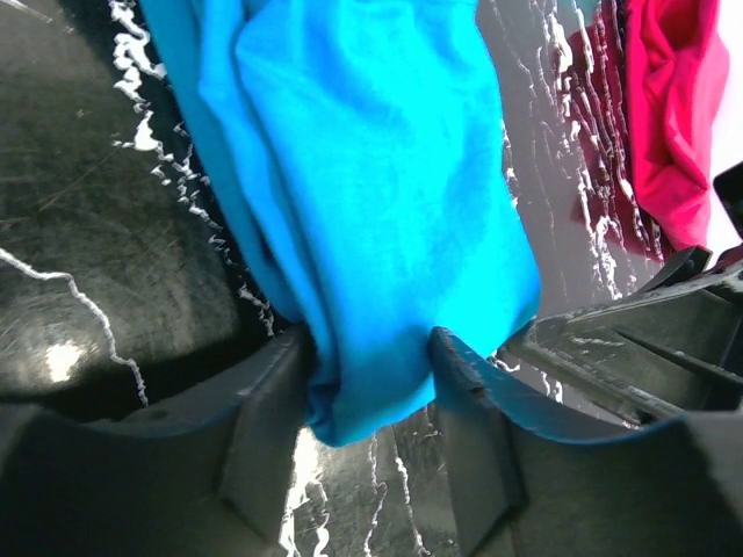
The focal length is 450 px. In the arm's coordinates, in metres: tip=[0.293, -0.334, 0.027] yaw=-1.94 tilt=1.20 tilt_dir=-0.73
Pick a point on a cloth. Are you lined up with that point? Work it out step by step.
Cloth: pixel (341, 116)
Going straight down, the gripper lands at: (367, 341)
Offset right in the picture ≈ -0.022 m
Offset up in the picture ≈ 0.068 m
Picture right, in the arm's axes = (cos(yaw), sin(yaw)) = (cos(-1.94), sin(-1.94)) = (-0.361, -0.933)
Picture up, in the arm's axes = (-sin(yaw), cos(yaw)) = (0.933, -0.361)
Move = offset right * picture right + offset up * picture up = -0.022 * (-0.361, -0.933) + 0.068 * (0.933, -0.361) = (0.071, -0.004) m
Goal = tip + move = (0.293, -0.334) + (0.071, -0.004) = (0.364, -0.338) m
Length of the move = sqrt(0.071^2 + (-0.004)^2) = 0.071 m
Lined up (within 0.02 m)? 0.071 >= 0.02, so no
